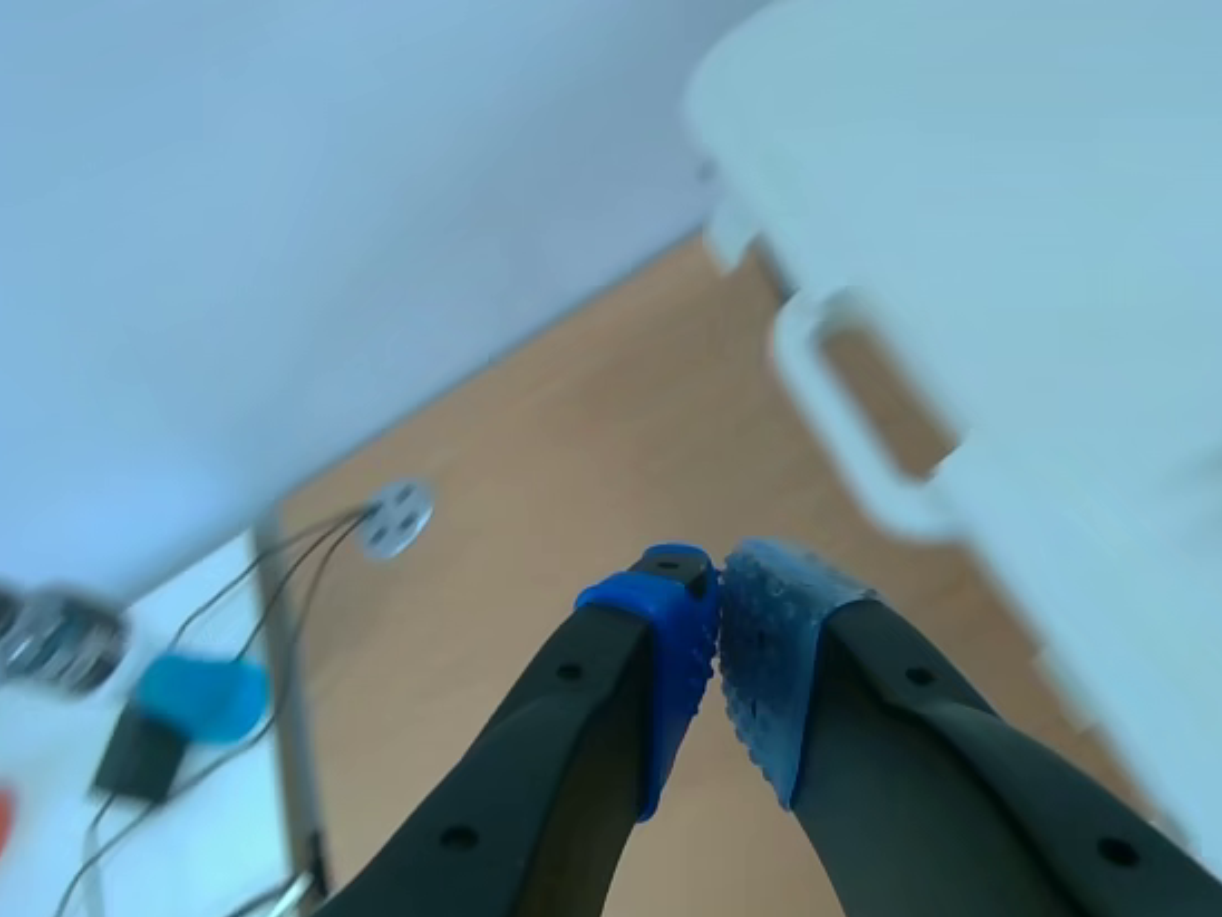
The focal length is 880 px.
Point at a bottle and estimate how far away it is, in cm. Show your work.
Pixel: (59, 636)
Endpoints: (28, 680), (51, 584)
Size in the image = sqrt((51 - 28)**2 + (680 - 584)**2) = 99 px
Actual size ~ 6.7 cm
Depth = focal length * actual size / size in the image = 880 * 6.7 / 99 = 59.6 cm
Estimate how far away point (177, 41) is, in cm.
53.9
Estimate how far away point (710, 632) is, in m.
0.121
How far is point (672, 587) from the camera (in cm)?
10.7
